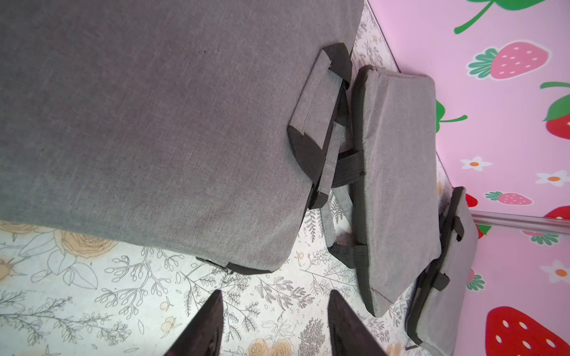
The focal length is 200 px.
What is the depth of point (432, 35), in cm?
36.7
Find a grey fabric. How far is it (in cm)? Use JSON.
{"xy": [151, 94], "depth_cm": 14.9}
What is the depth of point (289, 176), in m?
0.22
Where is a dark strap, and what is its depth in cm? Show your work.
Position in the image: (349, 172)
Endpoints: (346, 155), (349, 183)
Span in the image = sqrt((349 - 346)^2 + (183 - 155)^2) = 28 px
True span: about 3.9 cm
Depth = focal length * true span / span in the image = 200 * 3.9 / 28 = 27.9 cm
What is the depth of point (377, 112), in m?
0.30
